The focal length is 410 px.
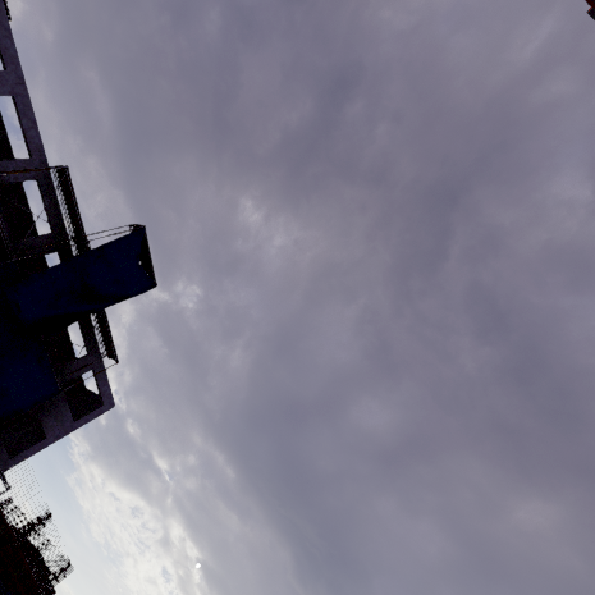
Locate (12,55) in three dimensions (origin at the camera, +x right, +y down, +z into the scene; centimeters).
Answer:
(-1407, -1184, 1989)

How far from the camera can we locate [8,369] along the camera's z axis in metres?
20.1

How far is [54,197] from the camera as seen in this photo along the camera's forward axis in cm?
2247

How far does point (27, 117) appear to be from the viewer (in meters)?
20.8

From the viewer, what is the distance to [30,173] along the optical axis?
21262mm

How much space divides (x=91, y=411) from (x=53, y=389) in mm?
4962

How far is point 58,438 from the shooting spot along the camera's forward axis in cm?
2468

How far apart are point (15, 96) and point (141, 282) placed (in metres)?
11.5

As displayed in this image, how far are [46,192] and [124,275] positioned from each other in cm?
610

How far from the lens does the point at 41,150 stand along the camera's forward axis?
70.8ft

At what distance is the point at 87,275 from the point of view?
74.4 ft

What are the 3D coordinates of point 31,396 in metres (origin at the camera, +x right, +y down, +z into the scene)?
(-14.66, 5.45, 21.26)

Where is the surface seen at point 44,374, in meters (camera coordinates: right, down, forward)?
(-14.15, 4.32, 21.68)

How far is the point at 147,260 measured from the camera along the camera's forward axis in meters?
26.9

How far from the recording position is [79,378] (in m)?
29.5
